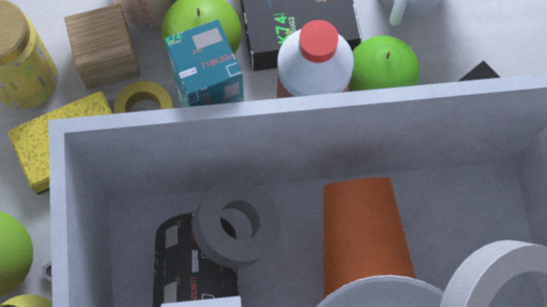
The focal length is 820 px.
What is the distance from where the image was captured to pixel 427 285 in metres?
0.547

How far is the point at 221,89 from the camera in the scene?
1.851ft

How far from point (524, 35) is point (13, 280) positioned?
0.505 metres

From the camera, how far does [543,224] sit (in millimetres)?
676

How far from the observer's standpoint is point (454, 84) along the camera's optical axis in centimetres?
57.2

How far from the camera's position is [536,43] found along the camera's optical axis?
2.534 feet

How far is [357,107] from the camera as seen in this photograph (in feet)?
1.872

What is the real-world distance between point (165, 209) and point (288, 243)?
0.110 m

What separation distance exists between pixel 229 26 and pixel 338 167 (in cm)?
15.4

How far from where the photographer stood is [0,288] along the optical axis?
64.7cm

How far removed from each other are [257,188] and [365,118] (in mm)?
105

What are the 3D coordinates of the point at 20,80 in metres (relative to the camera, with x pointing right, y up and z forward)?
(-0.211, 0.061, 0.688)

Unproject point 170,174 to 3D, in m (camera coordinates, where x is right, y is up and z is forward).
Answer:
(-0.083, -0.017, 0.665)

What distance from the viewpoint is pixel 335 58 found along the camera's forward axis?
64.1 centimetres

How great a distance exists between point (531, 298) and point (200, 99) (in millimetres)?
335

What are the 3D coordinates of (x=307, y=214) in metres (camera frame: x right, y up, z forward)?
(0.030, -0.053, 0.713)

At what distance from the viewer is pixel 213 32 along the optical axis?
0.567 meters
